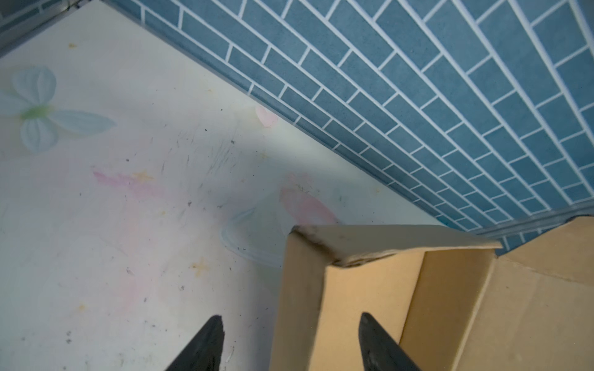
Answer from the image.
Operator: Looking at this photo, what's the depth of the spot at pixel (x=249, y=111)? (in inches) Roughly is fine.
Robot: 17 in
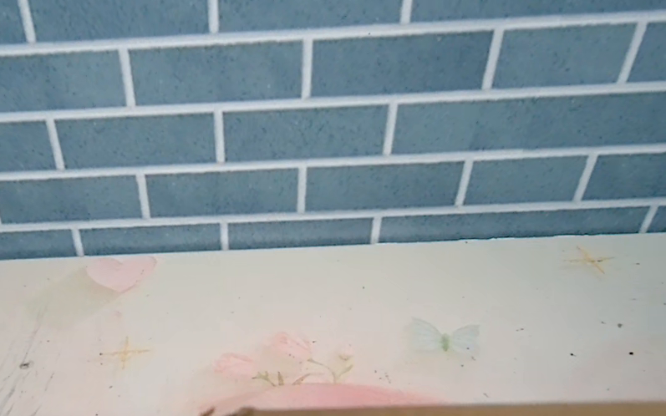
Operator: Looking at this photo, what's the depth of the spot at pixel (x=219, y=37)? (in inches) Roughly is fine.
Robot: 16 in
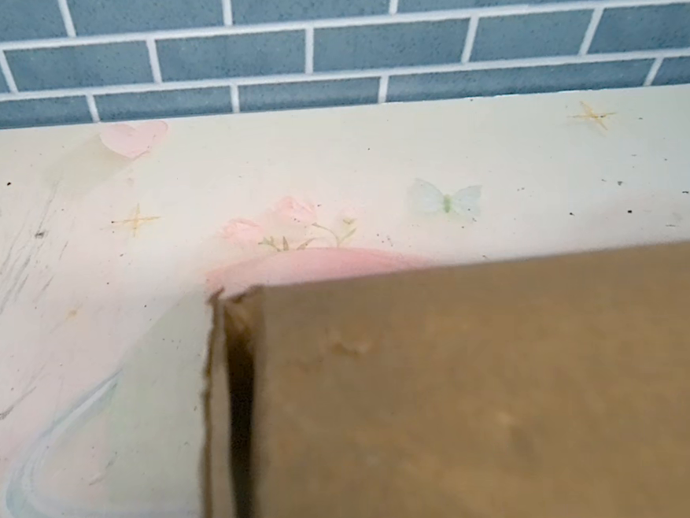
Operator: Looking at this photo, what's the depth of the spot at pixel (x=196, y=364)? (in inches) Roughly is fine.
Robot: 10 in
